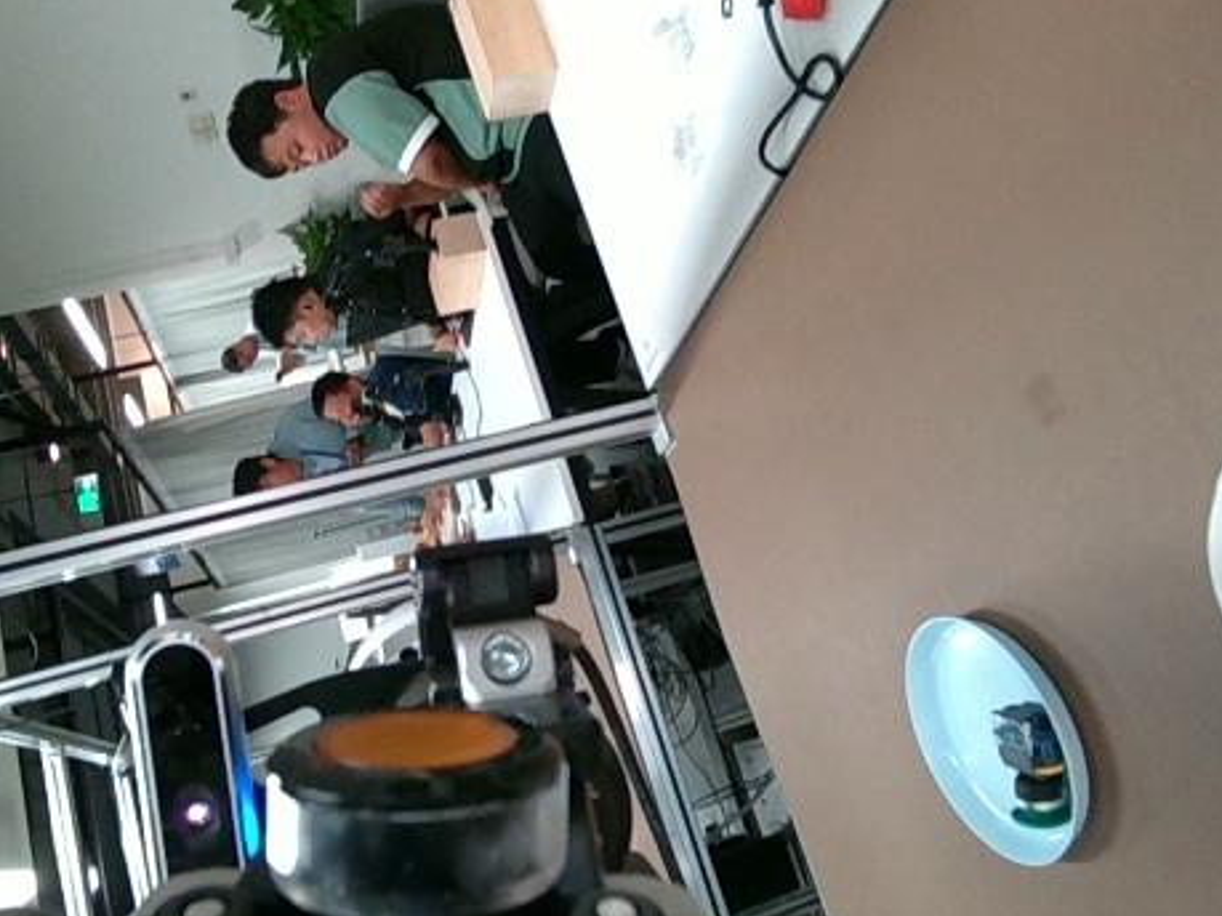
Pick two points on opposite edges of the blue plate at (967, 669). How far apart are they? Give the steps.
Real size ≈ 18.7 cm
Edges: (938, 619), (1058, 859)
Apparent size = √((1058 − 938)² + (859 − 619)²) = 268 px
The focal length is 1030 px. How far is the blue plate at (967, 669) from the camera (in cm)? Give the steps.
Depth = focal length × real size / apparent size = 1030 × 18.7 / 268 = 71.9 cm
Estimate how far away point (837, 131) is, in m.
0.806
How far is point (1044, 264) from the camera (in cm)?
62.1
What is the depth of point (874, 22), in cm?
72.9
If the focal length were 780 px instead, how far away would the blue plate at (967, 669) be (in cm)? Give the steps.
Depth = focal length × real size / apparent size = 780 × 18.7 / 268 = 54.4 cm
